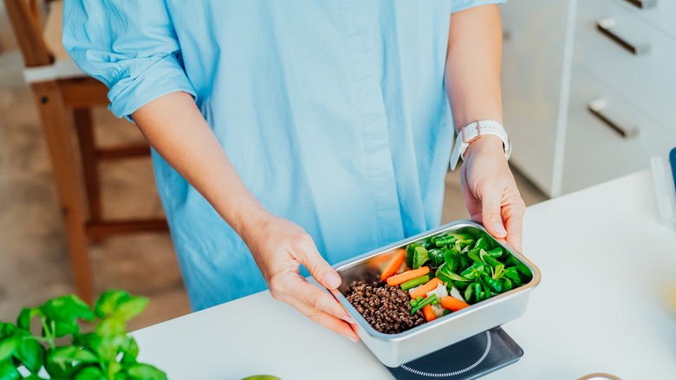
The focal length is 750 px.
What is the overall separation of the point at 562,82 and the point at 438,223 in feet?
3.20

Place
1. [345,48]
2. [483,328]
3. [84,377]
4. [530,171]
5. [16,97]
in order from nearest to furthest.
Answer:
[84,377]
[483,328]
[345,48]
[530,171]
[16,97]

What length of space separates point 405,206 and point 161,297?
123cm

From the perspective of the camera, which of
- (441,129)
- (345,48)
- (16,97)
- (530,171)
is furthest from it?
(16,97)

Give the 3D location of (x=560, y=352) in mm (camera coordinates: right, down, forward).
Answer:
(266, 194, 897)

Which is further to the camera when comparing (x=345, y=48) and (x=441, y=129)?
(x=441, y=129)

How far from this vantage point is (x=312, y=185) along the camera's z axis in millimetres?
1105

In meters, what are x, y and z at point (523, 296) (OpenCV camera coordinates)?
(0.21, 0.12, 0.83)

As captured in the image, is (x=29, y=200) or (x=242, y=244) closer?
(x=242, y=244)

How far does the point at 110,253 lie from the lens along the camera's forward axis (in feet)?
7.84

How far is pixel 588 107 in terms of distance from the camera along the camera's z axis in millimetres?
2035

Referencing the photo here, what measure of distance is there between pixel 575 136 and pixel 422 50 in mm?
1185

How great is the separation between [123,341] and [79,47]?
22.0 inches

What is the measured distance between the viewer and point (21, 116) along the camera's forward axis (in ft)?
9.83

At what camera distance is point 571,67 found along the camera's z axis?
6.75 feet

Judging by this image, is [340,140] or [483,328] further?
[340,140]

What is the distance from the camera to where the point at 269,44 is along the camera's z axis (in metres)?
1.00

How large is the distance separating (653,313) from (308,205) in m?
0.50

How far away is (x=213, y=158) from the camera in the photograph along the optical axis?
977 millimetres

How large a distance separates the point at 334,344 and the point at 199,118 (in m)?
0.35

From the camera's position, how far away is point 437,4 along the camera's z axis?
106cm

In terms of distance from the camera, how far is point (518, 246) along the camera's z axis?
3.03ft

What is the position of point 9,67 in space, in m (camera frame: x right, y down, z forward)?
(-1.45, -0.54, 3.30)
